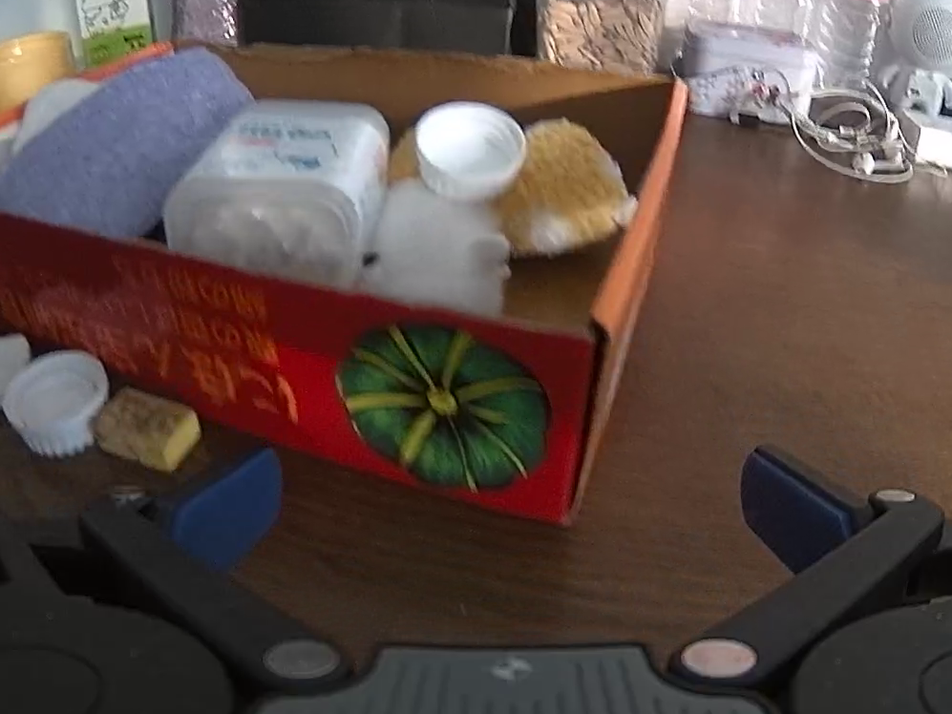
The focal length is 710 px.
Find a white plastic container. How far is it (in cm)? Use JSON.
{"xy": [284, 187], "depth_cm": 20.8}
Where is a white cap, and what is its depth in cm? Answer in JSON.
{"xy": [470, 149], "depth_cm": 26.1}
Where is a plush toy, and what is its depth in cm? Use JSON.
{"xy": [560, 187], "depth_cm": 28.2}
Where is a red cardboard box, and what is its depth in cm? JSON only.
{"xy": [284, 359], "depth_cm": 19.0}
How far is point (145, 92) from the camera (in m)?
0.290
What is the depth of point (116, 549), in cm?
6.9
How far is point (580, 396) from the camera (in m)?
0.166
